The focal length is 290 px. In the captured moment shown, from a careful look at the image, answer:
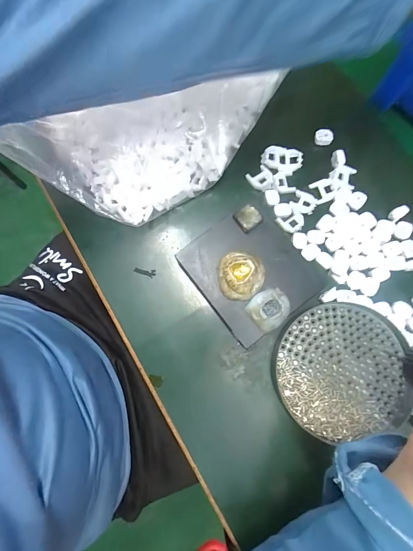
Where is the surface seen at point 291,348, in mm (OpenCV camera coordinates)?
(75, 64, 258)

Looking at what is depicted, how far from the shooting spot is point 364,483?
0.505 feet

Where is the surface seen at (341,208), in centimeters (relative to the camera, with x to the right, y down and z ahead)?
(13.1, -6.5, 28.4)

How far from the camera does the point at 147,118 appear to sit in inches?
10.98

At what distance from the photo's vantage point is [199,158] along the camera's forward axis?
0.285 meters

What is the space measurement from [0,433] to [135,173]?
0.257 m

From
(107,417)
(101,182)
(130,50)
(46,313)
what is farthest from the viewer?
(46,313)

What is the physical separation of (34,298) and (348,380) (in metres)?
0.436

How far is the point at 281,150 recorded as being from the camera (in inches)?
11.77

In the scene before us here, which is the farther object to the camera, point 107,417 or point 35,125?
point 107,417

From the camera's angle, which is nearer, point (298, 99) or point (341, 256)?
point (341, 256)

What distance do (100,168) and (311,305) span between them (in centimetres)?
23.5

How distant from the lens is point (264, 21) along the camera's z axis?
18.2cm

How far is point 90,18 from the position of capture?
0.149 meters

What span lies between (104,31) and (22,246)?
51.61 inches

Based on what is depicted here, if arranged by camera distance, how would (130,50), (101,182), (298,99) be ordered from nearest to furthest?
(130,50), (101,182), (298,99)

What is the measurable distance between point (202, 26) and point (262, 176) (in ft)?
0.472

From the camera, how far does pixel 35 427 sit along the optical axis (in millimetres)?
281

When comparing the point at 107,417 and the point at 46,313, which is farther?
the point at 46,313

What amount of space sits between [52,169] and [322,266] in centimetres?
26.8

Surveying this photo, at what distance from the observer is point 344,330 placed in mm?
260

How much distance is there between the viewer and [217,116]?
0.302 metres

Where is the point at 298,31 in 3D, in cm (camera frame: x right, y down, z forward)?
(6.0, -15.9, 19.0)
